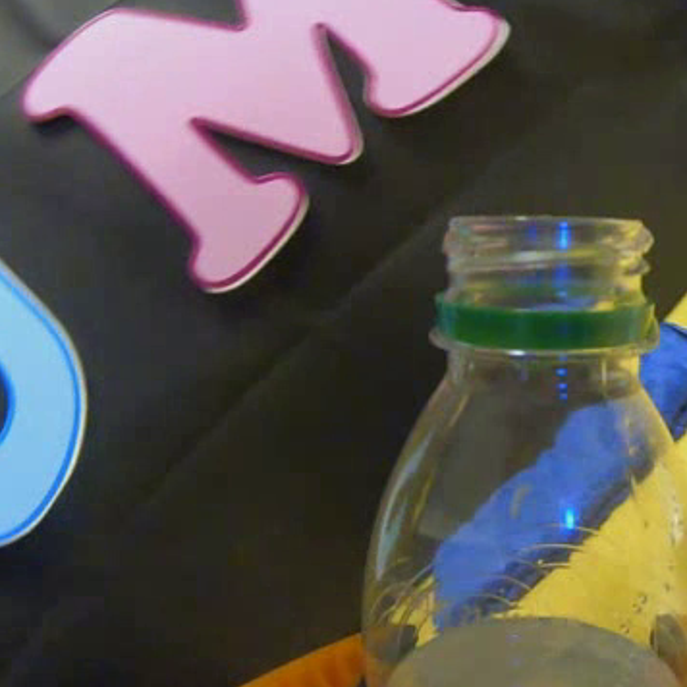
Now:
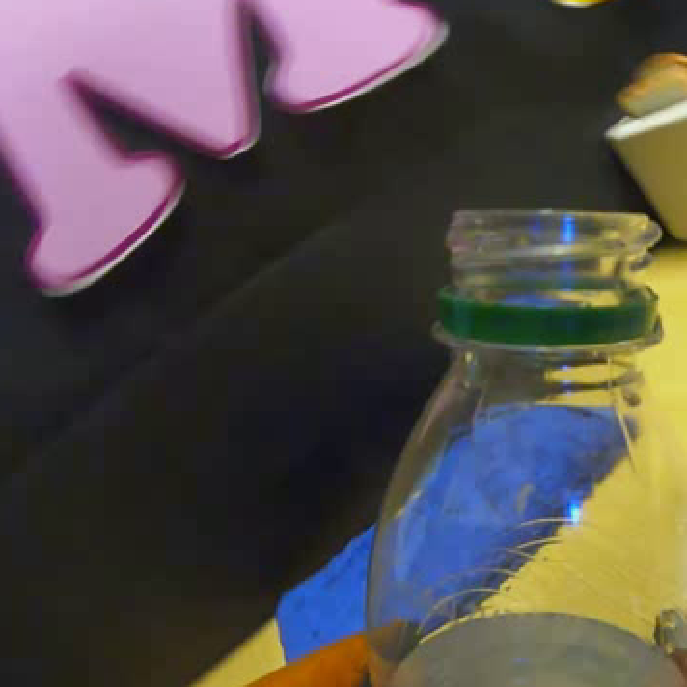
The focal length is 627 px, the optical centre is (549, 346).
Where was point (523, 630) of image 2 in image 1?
moved
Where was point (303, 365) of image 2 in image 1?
hidden
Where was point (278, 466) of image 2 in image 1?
hidden
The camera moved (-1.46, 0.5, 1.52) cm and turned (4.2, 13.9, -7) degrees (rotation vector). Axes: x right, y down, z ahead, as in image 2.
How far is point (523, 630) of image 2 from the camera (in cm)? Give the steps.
In image 1: it moved, so can't triangulate
Depth ≈ 8.0 cm
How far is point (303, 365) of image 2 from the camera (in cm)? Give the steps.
In image 1: hidden, so can't triangulate
Depth ≈ 36.6 cm
